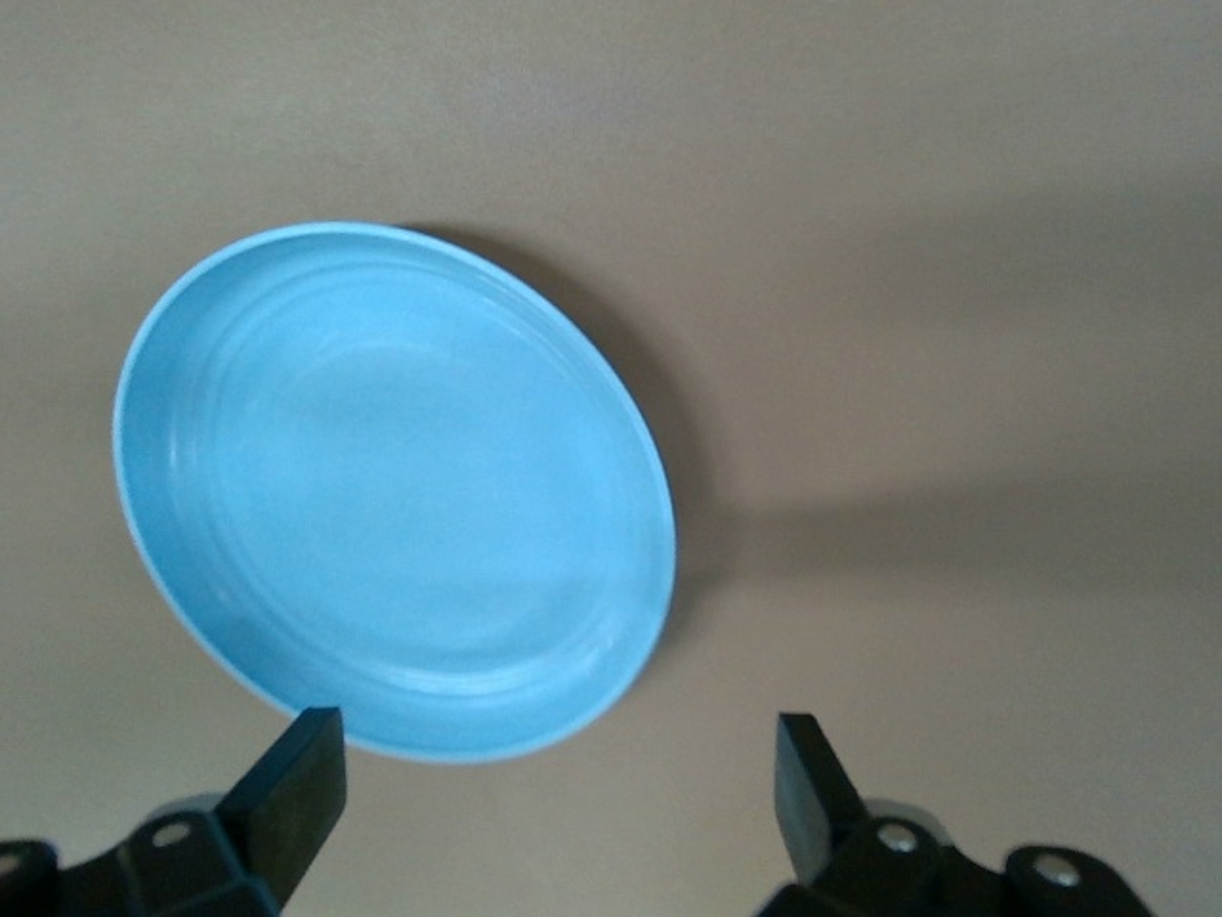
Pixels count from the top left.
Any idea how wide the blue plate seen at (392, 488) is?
My estimate is 20.0 cm.
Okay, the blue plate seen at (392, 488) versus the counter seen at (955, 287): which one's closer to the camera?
It's the counter.
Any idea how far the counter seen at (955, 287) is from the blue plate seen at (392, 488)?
About 20.0 cm, straight-line.
